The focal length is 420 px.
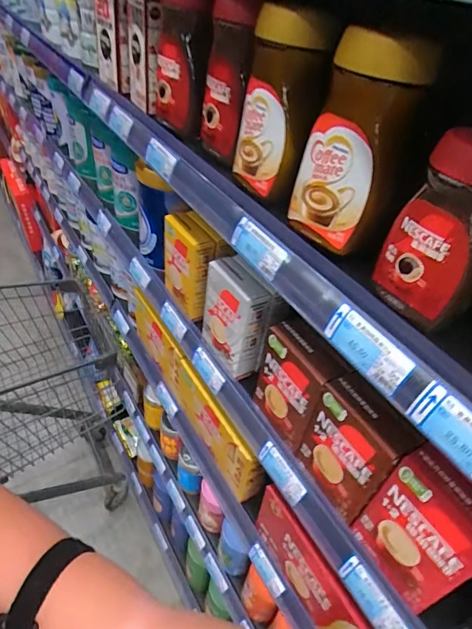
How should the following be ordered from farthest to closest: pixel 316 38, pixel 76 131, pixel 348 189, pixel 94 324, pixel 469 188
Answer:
pixel 94 324 > pixel 76 131 > pixel 316 38 > pixel 348 189 > pixel 469 188

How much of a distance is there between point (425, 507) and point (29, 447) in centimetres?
97.0

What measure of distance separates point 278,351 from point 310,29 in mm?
345

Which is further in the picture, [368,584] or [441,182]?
[368,584]

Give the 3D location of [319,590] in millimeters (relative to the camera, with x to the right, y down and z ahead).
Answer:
(116, 385, 588)

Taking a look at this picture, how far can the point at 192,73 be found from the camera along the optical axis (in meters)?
0.57

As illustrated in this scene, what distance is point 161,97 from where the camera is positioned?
0.60 metres

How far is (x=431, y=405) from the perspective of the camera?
1.025 ft

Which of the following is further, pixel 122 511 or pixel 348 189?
pixel 122 511

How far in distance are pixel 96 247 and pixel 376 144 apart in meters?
1.05

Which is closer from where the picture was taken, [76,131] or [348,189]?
[348,189]

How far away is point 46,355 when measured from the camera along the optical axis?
1289 mm

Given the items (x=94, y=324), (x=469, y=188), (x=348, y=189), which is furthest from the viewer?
(x=94, y=324)

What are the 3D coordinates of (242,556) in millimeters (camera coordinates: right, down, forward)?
(13, 496, 862)

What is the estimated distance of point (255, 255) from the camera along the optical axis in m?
0.46

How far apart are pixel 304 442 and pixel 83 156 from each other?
0.92m

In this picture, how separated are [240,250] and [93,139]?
0.65m

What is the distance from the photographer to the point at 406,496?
0.40 metres

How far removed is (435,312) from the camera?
0.33 m

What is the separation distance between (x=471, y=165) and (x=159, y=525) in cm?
133.6

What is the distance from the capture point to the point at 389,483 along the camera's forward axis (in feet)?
1.36

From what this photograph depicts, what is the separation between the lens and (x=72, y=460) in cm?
154.4

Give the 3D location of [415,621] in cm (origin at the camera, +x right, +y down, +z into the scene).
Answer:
(18.1, 30.9, 42.4)
